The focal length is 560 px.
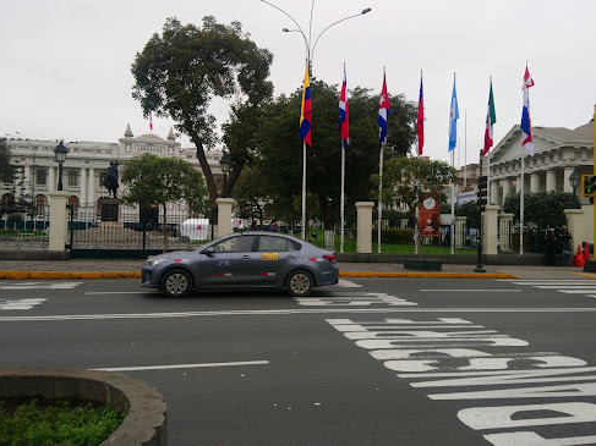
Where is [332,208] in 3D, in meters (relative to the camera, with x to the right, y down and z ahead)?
(2.27, -0.97, 36.76)

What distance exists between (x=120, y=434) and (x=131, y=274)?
14.9 metres

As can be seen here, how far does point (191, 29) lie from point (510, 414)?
38772 millimetres

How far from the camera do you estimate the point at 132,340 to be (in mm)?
7918

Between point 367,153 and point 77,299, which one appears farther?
point 367,153

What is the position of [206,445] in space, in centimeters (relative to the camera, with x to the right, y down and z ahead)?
(-69, 168, 423)

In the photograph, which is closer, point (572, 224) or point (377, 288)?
point (377, 288)

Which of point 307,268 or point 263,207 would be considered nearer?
point 307,268

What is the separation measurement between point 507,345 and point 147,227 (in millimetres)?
17443

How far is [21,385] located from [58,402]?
26 cm

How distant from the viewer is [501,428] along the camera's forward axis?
15.2 feet

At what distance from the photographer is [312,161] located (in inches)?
1262

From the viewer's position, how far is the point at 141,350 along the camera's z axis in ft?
24.0

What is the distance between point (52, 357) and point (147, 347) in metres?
1.16

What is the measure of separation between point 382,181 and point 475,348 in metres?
13.8

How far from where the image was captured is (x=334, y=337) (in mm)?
8160

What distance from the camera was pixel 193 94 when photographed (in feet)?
129

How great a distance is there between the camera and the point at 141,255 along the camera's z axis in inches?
849

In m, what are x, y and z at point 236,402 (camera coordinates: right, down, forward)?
(-0.57, 1.68, 5.22)

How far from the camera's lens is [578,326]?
948cm

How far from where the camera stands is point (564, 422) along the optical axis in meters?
4.79

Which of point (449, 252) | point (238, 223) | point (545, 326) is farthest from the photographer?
point (238, 223)

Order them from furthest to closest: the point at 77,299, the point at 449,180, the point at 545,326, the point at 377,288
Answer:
1. the point at 449,180
2. the point at 377,288
3. the point at 77,299
4. the point at 545,326
